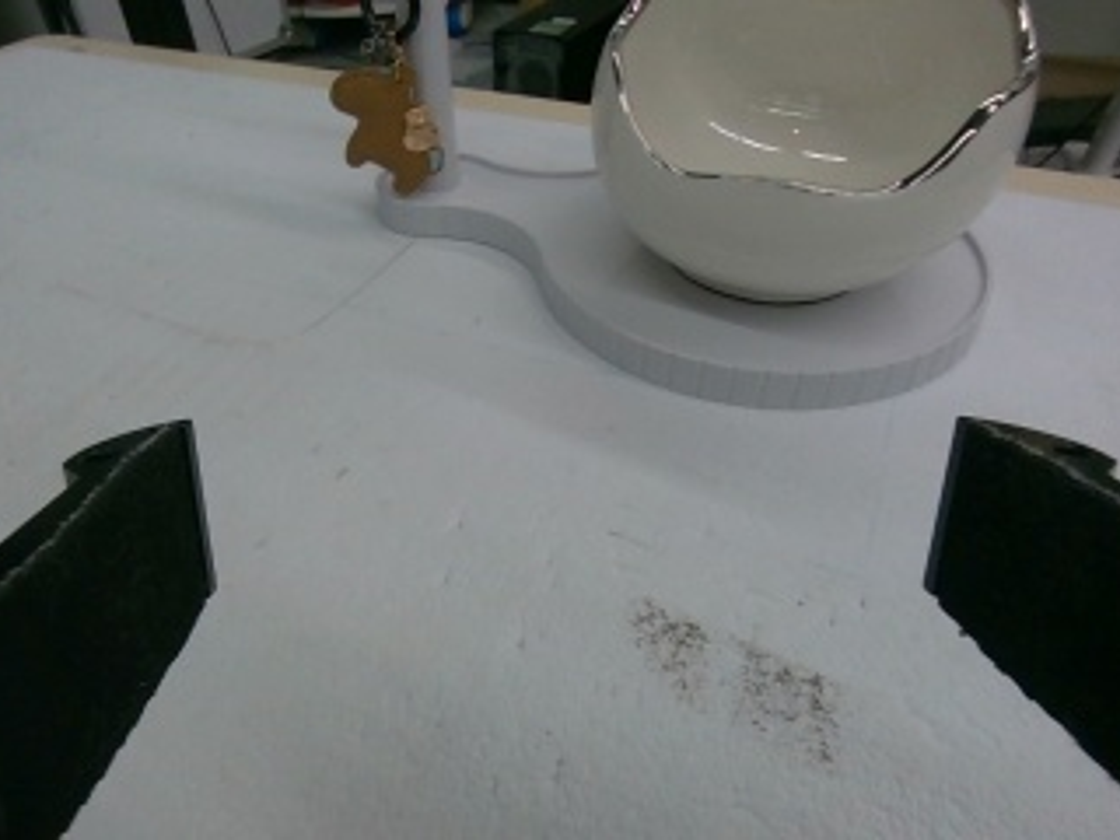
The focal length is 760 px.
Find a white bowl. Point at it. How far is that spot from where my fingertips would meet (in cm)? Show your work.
Where the fingertips would meet: at (546, 463), depth ≈ 11.2 cm
White bowl: at (813, 120), depth ≈ 28.9 cm
Ahead = object depth - fingertip depth = 28.9 - 11.2 = 17.7 cm
Right of the fingertips ≈ 11.6 cm
Down from the fingertips ≈ -12.0 cm
Distance = √(ahead² + right² + down²) = √(17.7² + 11.6² + (-12.0)²) = 24.3 cm
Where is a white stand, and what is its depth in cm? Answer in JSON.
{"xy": [845, 351], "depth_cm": 24.8}
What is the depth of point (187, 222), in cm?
36.4
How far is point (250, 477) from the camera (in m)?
0.236
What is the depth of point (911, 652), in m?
0.183
